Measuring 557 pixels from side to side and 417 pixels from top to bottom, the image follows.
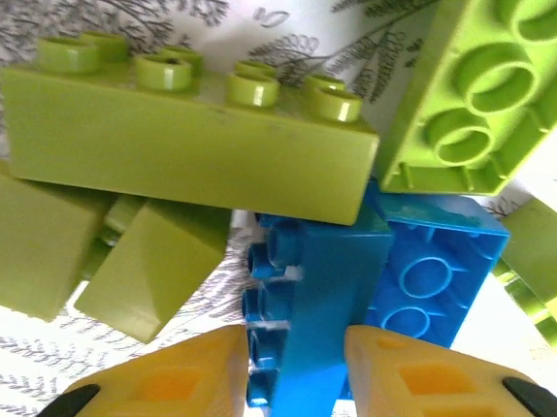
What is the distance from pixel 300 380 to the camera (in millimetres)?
97

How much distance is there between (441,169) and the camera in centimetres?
9.6

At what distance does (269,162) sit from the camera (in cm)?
6.8

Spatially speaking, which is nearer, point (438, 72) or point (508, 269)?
point (438, 72)

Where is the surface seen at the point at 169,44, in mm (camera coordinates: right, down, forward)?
(-25, -38, 87)

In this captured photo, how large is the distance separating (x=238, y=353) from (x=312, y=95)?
0.055 meters

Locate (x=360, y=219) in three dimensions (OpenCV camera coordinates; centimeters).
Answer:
(1.7, 0.2, 8.0)

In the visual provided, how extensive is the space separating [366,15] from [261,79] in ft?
0.116

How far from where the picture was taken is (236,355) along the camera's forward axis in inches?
3.16

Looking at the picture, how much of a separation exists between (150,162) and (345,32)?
0.177 feet

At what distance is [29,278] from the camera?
0.079 meters

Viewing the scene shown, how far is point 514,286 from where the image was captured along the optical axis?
106 mm

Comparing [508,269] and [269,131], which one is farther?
[508,269]

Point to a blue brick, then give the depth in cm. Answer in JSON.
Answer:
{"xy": [318, 299], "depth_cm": 8.3}

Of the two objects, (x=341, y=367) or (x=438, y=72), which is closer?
(x=438, y=72)

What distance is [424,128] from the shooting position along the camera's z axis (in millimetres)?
85

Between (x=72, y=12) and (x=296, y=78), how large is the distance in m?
0.052

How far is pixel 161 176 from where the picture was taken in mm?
69
